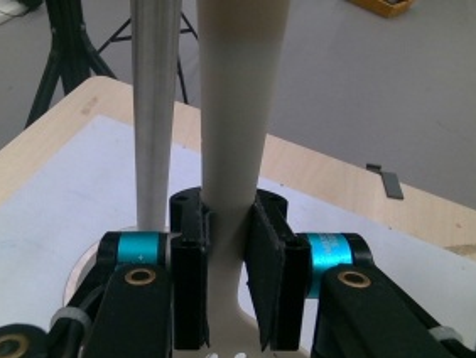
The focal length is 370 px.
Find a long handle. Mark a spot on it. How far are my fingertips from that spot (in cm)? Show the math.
Where the fingertips would meet: pixel (220, 226), depth ~ 11.4 cm
Long handle: pixel (151, 156), depth ~ 18.2 cm
Forward = object depth - fingertip depth = 18.2 - 11.4 = 6.8 cm
Right of the fingertips ~ -2.8 cm
Down from the fingertips ~ -3.0 cm
Total distance = sqrt(forward**2 + right**2 + down**2) = sqrt(6.8**2 + (-2.8)**2 + (-3.0)**2) = 7.9 cm
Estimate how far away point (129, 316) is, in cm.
5.8
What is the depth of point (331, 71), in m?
1.832
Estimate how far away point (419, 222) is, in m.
0.434
